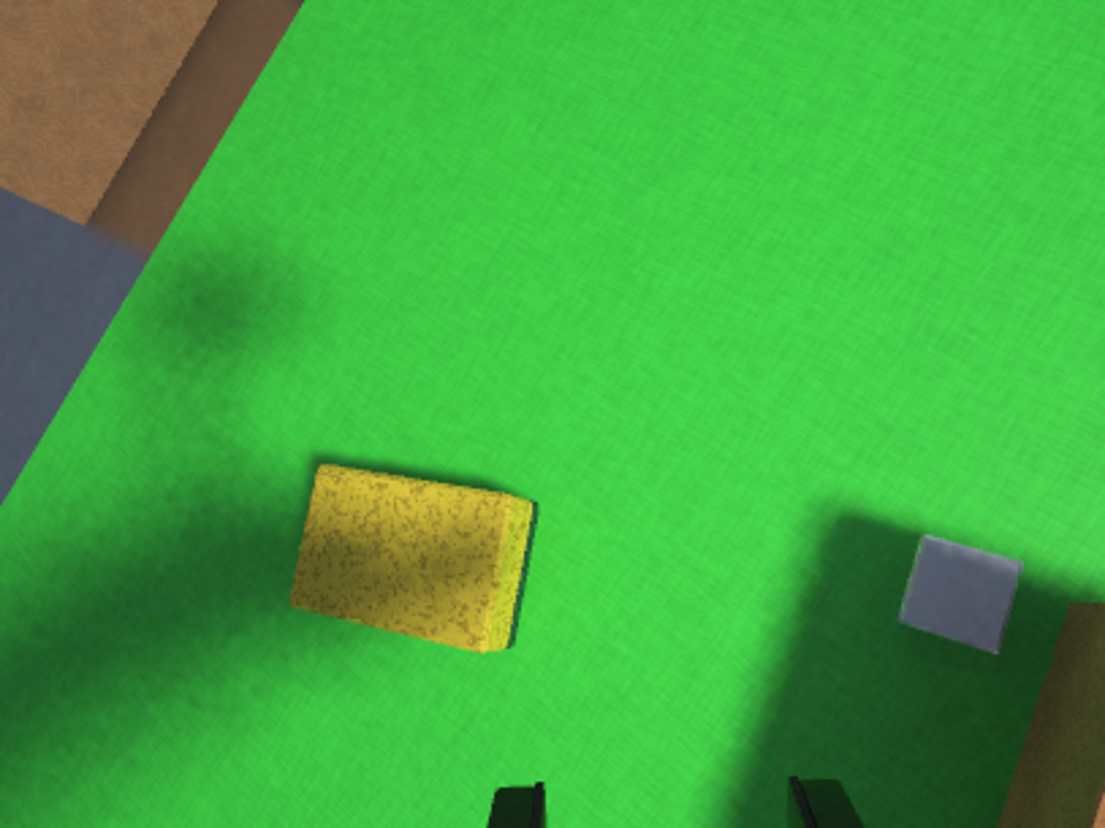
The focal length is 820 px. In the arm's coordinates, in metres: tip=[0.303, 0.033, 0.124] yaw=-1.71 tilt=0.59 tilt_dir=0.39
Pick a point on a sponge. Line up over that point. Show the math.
Sponge: pixel (416, 557)
Where the gripper would land: (781, 689)
Error right in the picture ≈ -0.133 m
Error up in the picture ≈ 0.052 m
Picture right, in the arm's axes = (cos(yaw), sin(yaw)) = (cos(-1.71), sin(-1.71)) = (-0.139, -0.990)
Picture up, in the arm's axes = (-sin(yaw), cos(yaw)) = (0.990, -0.139)
Move = error right * picture right + error up * picture up = -0.133 * (-0.139, -0.990) + 0.052 * (0.990, -0.139) = (0.070, 0.124) m
New position = tip + move = (0.303, 0.033) + (0.070, 0.124) = (0.373, 0.157) m
Distance to move = sqrt(0.070^2 + 0.124^2) = 0.142 m
Lined up to begin with (within 0.02 m)? 0.142 >= 0.02, so no
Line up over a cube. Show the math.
Cube: pixel (959, 593)
Where the gripper would land: (781, 689)
Error right in the picture ≈ 0.059 m
Error up in the picture ≈ 0.033 m
Picture right, in the arm's axes = (cos(yaw), sin(yaw)) = (cos(-1.71), sin(-1.71)) = (-0.139, -0.990)
Picture up, in the arm's axes = (-sin(yaw), cos(yaw)) = (0.990, -0.139)
Move = error right * picture right + error up * picture up = 0.059 * (-0.139, -0.990) + 0.033 * (0.990, -0.139) = (0.024, -0.063) m
New position = tip + move = (0.303, 0.033) + (0.024, -0.063) = (0.327, -0.030) m
Distance to move = sqrt(0.024^2 + (-0.063)^2) = 0.067 m
Lined up to begin with (within 0.02 m)? 0.067 >= 0.02, so no
